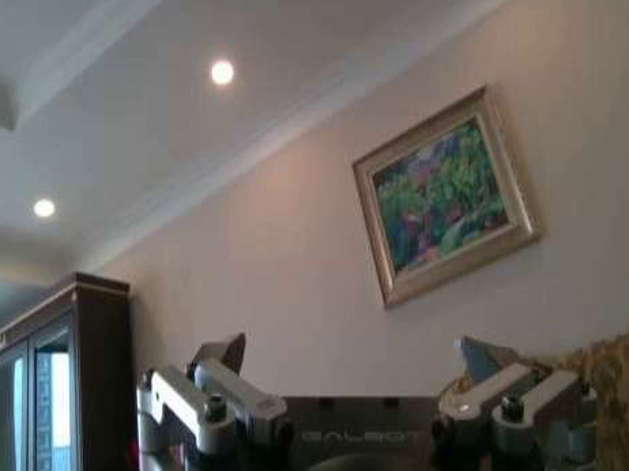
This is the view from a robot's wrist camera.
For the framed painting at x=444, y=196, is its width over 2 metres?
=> No.
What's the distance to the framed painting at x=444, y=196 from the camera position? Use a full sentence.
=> The depth of the framed painting at x=444, y=196 is 2.28 metres.
